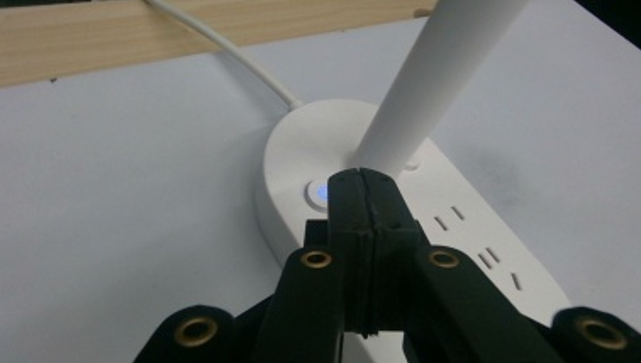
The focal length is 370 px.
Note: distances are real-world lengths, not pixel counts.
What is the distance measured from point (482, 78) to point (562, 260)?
0.161 m

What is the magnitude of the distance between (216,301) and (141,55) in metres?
0.182

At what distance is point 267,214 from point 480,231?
0.325 ft

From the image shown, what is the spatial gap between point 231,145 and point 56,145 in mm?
81

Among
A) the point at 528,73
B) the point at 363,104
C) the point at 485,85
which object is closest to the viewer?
the point at 363,104

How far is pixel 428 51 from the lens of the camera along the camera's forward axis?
114 millimetres

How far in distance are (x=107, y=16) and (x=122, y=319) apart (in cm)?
21.9

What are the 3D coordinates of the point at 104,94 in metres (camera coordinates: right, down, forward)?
(-0.116, -0.047, 0.196)

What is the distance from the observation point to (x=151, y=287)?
151 mm

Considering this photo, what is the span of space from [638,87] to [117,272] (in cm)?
49.3

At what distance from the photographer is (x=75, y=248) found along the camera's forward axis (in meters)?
0.151

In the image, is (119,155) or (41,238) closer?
(41,238)

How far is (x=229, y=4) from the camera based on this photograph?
30.1 cm

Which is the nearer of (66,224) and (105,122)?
(66,224)

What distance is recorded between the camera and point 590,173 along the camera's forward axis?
10.82 inches

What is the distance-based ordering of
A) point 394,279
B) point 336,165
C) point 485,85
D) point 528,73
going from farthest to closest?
point 528,73 → point 485,85 → point 336,165 → point 394,279

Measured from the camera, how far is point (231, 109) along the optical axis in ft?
0.702

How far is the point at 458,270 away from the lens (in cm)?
6.8

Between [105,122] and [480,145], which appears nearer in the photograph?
[105,122]

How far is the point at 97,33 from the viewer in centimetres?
24.8

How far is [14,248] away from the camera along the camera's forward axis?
145mm

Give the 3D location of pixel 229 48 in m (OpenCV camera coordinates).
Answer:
(-0.057, -0.083, 0.229)

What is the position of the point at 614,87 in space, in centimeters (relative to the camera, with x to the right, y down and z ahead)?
(29.7, -9.5, 36.4)
